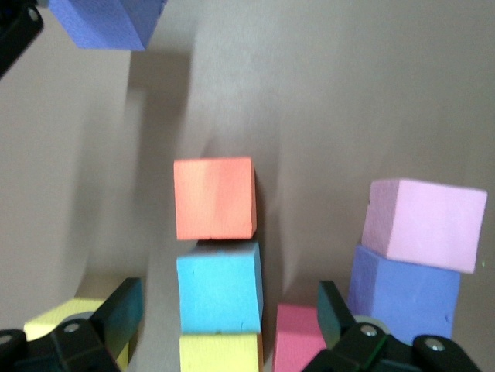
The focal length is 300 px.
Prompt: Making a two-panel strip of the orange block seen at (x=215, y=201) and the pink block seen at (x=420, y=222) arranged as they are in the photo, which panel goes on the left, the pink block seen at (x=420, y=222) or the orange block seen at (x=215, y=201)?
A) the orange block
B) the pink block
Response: A

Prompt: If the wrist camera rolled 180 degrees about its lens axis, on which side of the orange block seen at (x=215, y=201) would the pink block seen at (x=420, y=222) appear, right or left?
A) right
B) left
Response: B

